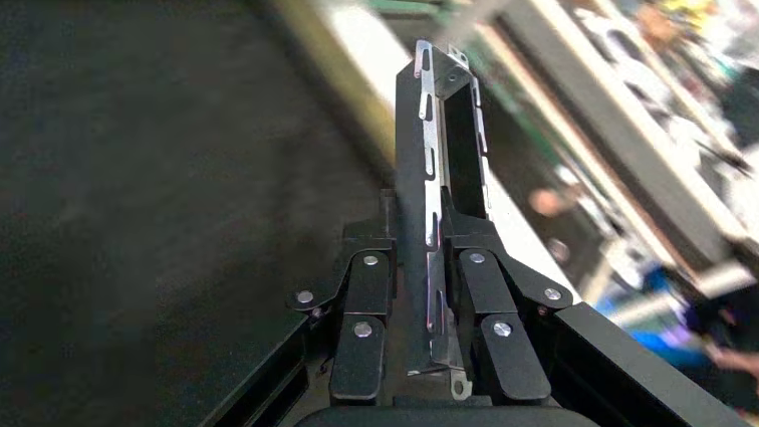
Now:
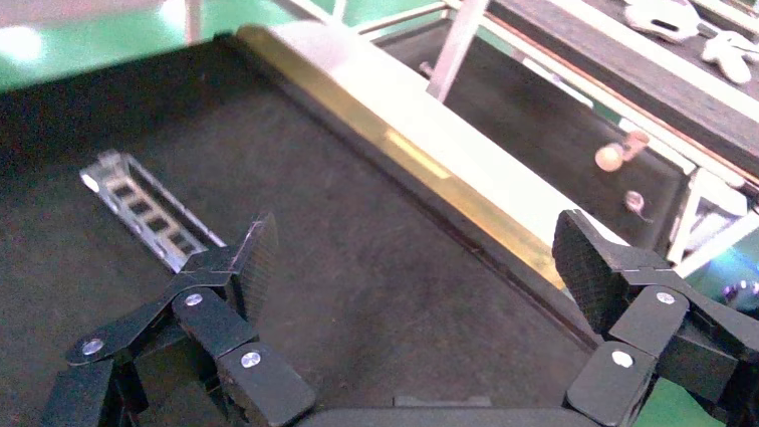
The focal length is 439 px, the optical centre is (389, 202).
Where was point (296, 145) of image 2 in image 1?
[254, 69]
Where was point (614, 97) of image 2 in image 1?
[585, 145]
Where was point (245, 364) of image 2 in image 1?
on the gripper
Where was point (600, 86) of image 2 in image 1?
[575, 129]
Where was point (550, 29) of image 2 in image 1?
[545, 56]
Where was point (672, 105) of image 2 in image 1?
[634, 170]
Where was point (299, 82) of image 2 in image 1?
out of view
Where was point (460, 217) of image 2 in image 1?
hidden
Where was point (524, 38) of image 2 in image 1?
[516, 56]
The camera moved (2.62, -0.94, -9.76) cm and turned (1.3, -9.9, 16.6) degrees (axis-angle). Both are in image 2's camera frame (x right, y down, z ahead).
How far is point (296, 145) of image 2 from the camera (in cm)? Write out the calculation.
Match in image 1: (254, 69)
Lens distortion: small
With the camera's turn undone = (254, 69) rotated by (-1.3, 9.9, -16.6) degrees = (304, 116)
Disparity in y = 116 - 145 = -29 px
Pixels from centre = 116 - 202 = -86 px
Depth = (focal length · move down - pixels from centre · move ahead) / disparity = (439 · (-0.94) - (-86) · (-9.76)) / (-29) = (-412.66 - 839.36) / (-29) = -1252.02 / (-29) = 43.2 cm
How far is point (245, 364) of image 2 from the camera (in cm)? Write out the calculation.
Match in image 1: it moves with the camera, so can't triangulate
Depth by eye ≈ 8.3 cm
